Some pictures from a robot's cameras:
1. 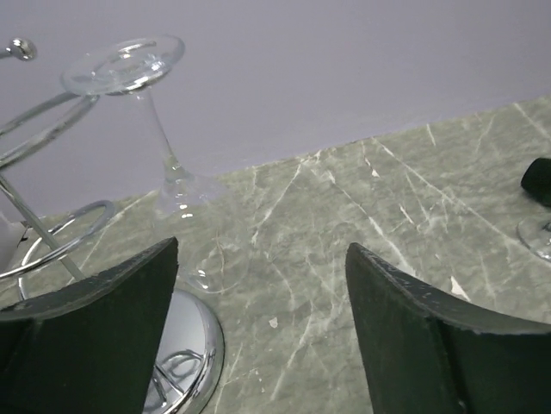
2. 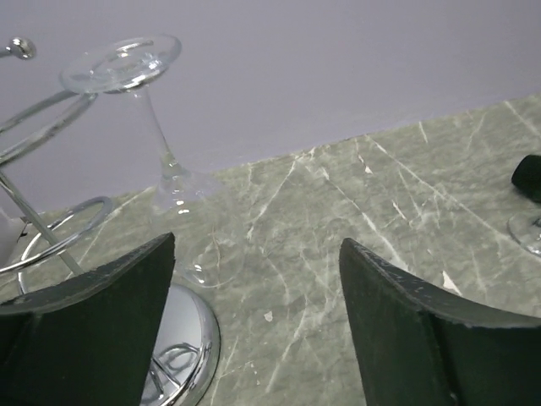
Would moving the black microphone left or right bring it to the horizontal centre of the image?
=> left
